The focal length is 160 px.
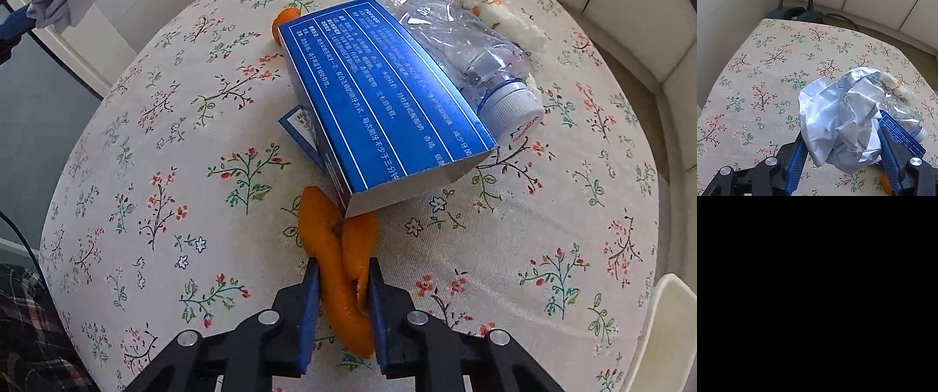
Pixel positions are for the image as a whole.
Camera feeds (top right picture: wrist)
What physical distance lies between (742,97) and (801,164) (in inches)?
9.08

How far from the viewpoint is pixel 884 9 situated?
0.805 m

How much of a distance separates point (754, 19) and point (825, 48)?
1.524ft

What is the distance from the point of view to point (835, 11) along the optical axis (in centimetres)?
89.3

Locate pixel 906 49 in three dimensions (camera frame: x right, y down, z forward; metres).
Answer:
(0.599, -0.337, 0.951)

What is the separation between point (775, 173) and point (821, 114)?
47 millimetres

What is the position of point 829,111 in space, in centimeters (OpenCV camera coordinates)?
(0.8, 0.9, 10.4)

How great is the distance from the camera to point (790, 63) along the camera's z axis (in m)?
0.339

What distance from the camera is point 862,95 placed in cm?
9.2

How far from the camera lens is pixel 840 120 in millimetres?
99

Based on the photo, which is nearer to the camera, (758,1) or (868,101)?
(868,101)

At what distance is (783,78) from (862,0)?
2.541 ft

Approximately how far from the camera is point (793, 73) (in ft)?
1.071

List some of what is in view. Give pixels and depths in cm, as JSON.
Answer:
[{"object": "floral table", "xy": [761, 90], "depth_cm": 29.5}, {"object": "crumpled white paper ball", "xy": [842, 118], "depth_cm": 9.7}]

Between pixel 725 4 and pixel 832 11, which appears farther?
pixel 832 11

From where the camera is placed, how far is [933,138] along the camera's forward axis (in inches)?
12.02

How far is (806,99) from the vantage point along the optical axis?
115 millimetres

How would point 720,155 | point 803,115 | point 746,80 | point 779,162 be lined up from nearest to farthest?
point 779,162
point 803,115
point 720,155
point 746,80
